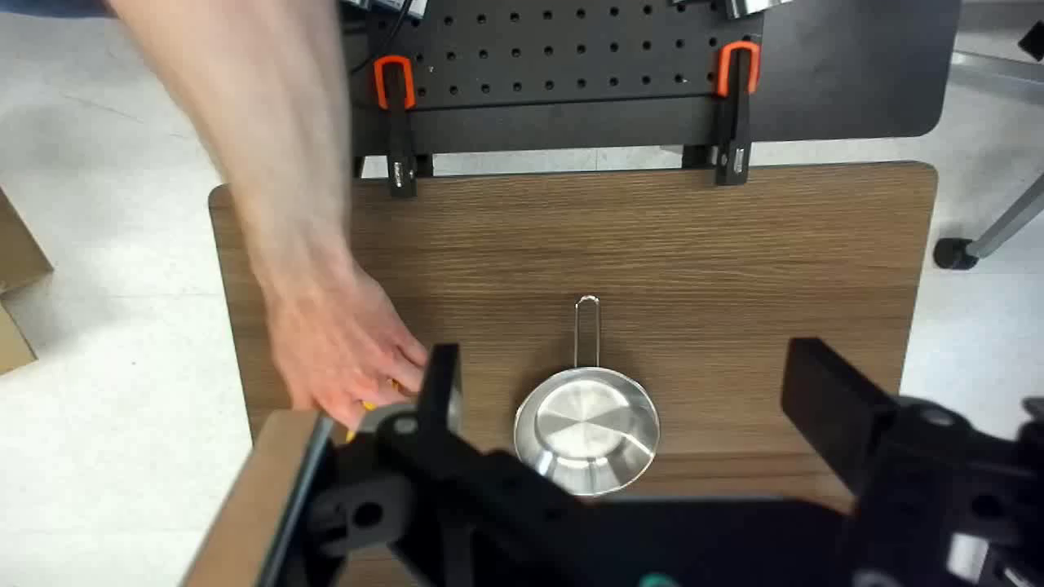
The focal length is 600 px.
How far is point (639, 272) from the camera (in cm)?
53.3
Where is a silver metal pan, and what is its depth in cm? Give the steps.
Pixel: (585, 417)
Endpoints: (550, 377), (659, 436)
Span in the image = √((659 − 550)² + (436 − 377)²) = 124 px
True span ≈ 11.4 cm
Distance from the camera = focal length × true span / span in the image = 600 × 11.4 / 124 = 55.2 cm
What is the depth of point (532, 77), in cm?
47.7
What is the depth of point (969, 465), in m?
0.101
